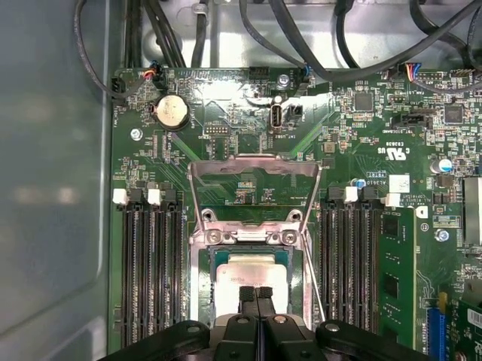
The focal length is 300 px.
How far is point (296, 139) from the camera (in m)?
0.19
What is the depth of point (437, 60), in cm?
20.3
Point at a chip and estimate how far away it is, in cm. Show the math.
Position in the image: (454, 110)
Edges: (453, 104), (453, 123)
Apparent size = 123 - 104 = 19 px
Real size ≈ 1.3 cm
Depth = focal length · real size / apparent size = 300 · 1.3 / 19 = 20.5 cm
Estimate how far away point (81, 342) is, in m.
0.17
